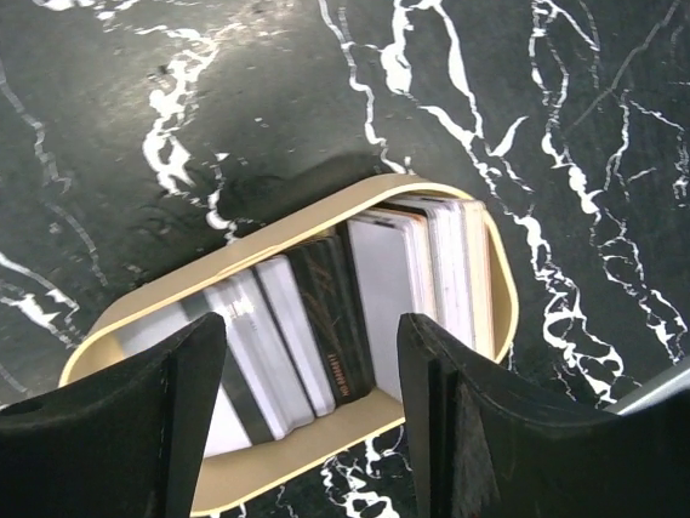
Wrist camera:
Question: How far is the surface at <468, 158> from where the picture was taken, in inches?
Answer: 9.0 inches

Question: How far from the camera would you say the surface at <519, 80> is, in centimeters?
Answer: 22.4 centimeters

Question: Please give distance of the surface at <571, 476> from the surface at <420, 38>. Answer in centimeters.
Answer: 19.7 centimeters

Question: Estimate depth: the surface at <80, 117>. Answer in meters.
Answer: 0.190 meters

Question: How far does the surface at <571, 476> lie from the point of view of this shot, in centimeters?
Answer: 5.3 centimeters

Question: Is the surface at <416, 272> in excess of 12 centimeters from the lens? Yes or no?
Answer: Yes

